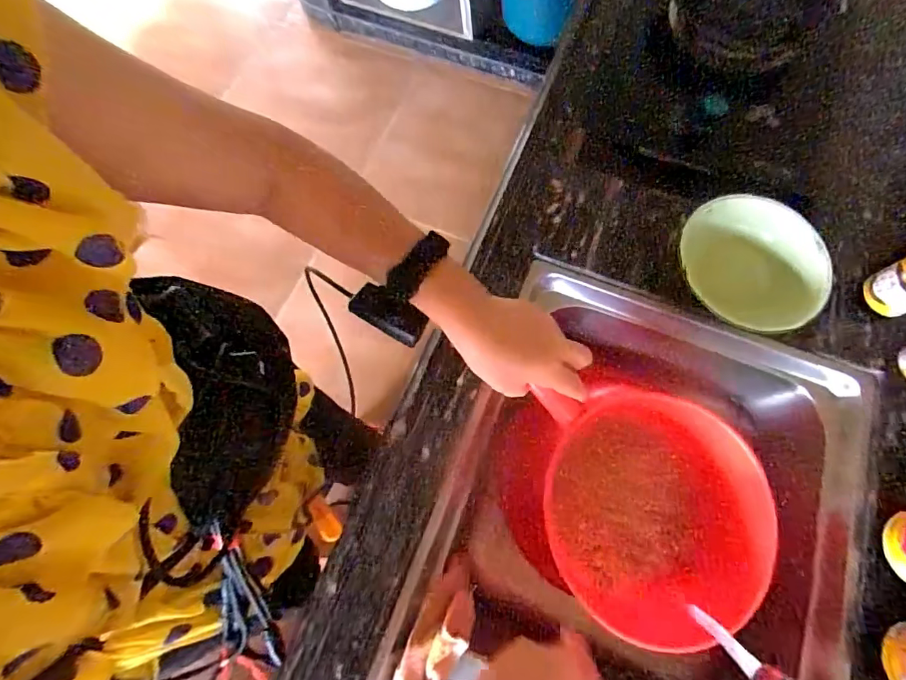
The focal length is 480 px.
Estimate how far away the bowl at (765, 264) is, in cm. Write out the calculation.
Edge pixels: (679, 262), (832, 262)
True size ~ 18.5 cm
Size in pixels = 832 - 679 = 153 px
Distance = focal length * true size / size in pixels = 480 * 18.5 / 153 = 58.0 cm
